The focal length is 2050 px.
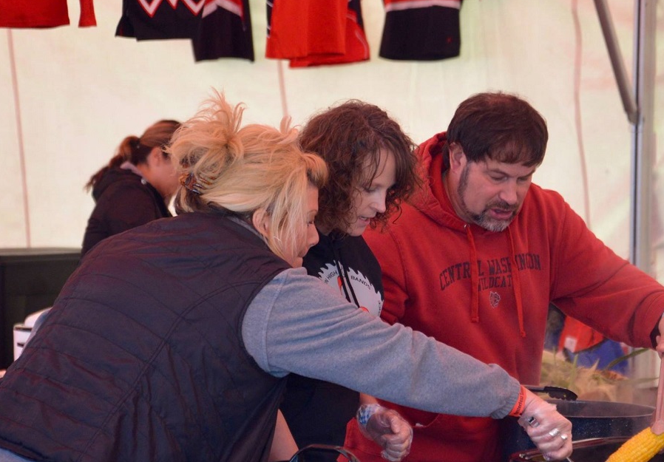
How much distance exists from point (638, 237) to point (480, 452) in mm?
3559

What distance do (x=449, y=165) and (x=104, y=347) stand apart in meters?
2.04

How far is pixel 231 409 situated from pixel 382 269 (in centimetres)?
155

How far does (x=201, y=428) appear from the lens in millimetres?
3173

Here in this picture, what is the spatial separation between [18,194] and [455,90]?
252 cm

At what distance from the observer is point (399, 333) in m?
3.19

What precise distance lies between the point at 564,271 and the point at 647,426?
1.34 m

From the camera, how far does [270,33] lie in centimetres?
819

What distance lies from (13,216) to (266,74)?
163 cm

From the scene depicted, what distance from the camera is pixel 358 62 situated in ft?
30.0

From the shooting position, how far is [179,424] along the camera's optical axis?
3140 mm

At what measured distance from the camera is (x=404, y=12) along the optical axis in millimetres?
8678

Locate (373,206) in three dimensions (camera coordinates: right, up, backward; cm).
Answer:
(8, 5, -409)

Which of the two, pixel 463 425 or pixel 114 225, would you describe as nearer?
pixel 463 425

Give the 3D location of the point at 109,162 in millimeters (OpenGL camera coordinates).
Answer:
(-1021, 315, -9429)

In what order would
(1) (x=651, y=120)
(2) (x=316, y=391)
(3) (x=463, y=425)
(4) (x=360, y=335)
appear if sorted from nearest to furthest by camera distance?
(4) (x=360, y=335) < (2) (x=316, y=391) < (3) (x=463, y=425) < (1) (x=651, y=120)

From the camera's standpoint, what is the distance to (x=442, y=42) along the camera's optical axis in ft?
28.2

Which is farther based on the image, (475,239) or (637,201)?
(637,201)

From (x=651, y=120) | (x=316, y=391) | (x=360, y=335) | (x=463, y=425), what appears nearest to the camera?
(x=360, y=335)

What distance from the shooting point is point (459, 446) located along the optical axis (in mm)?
4682

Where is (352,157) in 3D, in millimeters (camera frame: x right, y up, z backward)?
(40, 146, -4056)

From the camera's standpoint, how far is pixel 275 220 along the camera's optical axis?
11.0 feet

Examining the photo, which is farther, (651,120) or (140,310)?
(651,120)
